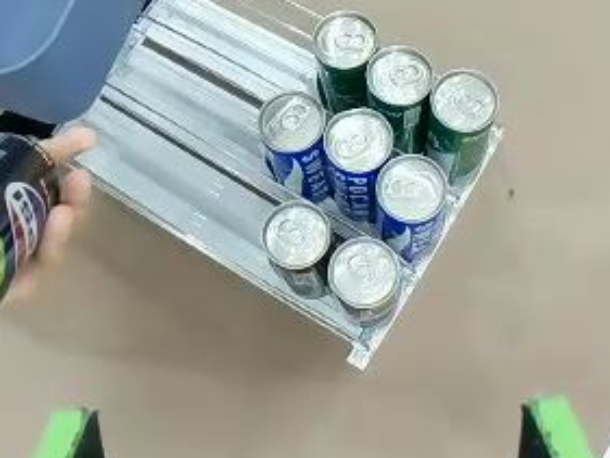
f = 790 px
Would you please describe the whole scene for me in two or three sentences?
A clear rack with several lanes sits on a plain brownish surface, holding eight drink cans grouped by color: three green, three blue and two darker ones. At the left, a hand holds another dark can beside a blue-grey object in the upper corner.

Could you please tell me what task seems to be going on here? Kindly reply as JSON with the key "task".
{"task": "arranging drink cans in a clear rack with lanes"}

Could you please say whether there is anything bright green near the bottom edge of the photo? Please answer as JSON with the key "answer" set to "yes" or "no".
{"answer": "yes"}

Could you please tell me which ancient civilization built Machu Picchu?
The Inca civilization

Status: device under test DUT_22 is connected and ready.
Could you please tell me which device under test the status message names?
The status message names DUT_22.

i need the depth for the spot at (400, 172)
From the look of it, the spot at (400, 172) is 557 mm from the camera.

